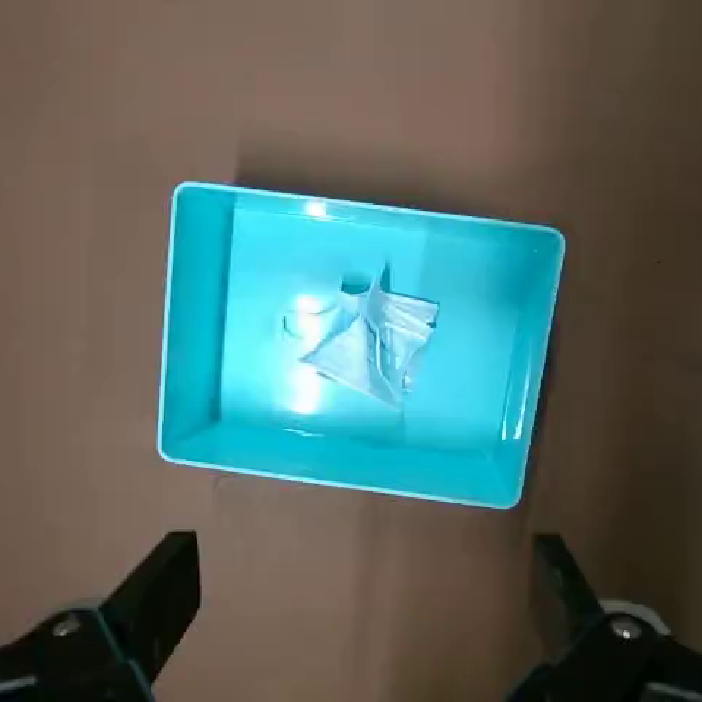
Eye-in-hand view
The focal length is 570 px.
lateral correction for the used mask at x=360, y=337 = Left.
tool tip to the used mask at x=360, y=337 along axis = 0.366 metres.
